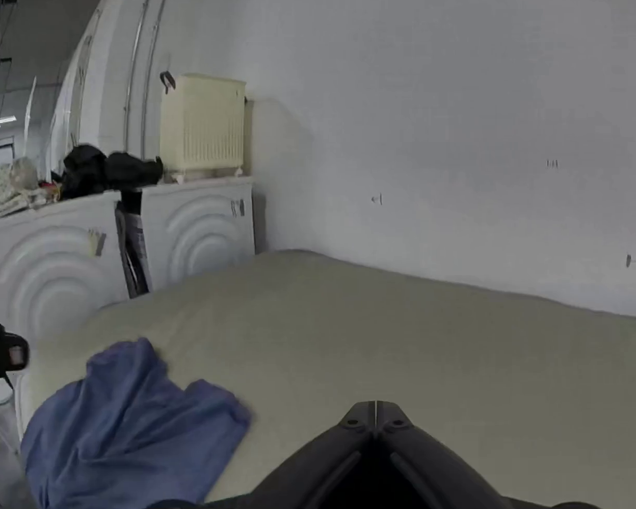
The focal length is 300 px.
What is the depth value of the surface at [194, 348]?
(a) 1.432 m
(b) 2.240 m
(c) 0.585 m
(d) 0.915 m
(c) 0.585 m
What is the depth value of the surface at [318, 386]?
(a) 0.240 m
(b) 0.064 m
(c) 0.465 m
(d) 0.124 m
(c) 0.465 m
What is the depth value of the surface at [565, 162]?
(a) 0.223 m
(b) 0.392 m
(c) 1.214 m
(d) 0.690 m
(d) 0.690 m
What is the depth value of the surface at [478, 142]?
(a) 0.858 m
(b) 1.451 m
(a) 0.858 m
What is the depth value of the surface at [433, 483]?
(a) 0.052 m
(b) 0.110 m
(a) 0.052 m
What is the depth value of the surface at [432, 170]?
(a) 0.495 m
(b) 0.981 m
(b) 0.981 m
